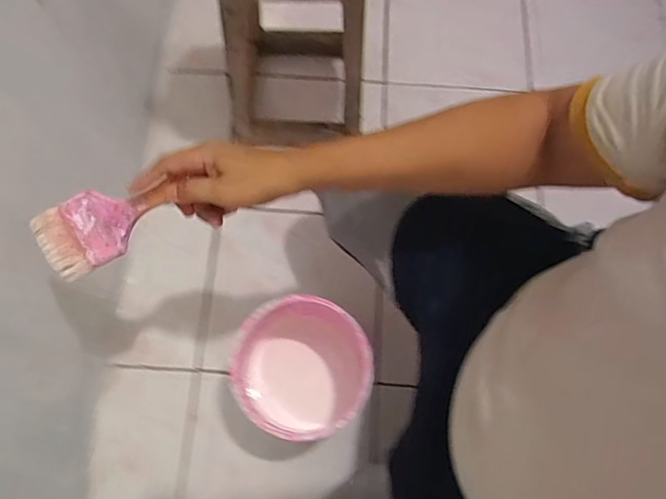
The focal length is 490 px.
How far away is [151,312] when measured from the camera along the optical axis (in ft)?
2.802

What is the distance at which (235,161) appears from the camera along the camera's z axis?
0.438 m

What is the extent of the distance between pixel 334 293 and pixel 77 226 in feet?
1.584

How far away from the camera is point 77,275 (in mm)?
510

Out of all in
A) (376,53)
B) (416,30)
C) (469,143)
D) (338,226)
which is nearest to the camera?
(469,143)

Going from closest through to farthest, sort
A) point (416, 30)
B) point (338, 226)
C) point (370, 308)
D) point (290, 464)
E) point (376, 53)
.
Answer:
point (338, 226)
point (290, 464)
point (370, 308)
point (376, 53)
point (416, 30)

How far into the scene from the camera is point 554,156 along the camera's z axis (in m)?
0.435

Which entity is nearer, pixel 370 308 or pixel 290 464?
pixel 290 464

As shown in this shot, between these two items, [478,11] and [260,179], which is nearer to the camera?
[260,179]

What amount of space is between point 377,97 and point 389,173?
25.26 inches

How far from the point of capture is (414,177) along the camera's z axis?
454 mm

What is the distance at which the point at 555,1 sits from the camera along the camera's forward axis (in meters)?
1.151

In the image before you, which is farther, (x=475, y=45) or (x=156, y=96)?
(x=475, y=45)

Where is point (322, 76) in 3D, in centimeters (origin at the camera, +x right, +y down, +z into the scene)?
(-2.2, -35.9, 101.4)

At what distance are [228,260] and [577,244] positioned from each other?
1.857 ft

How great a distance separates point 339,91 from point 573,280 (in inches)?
30.63

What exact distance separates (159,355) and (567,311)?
0.678 metres

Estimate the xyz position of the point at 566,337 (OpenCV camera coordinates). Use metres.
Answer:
(0.158, 0.059, 0.337)

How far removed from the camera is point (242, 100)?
845 mm

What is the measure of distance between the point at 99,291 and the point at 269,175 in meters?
0.557

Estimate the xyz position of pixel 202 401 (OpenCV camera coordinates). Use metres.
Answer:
(-0.220, 0.255, 0.813)

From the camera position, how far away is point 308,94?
3.402ft

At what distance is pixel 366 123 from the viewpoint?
1.059 m
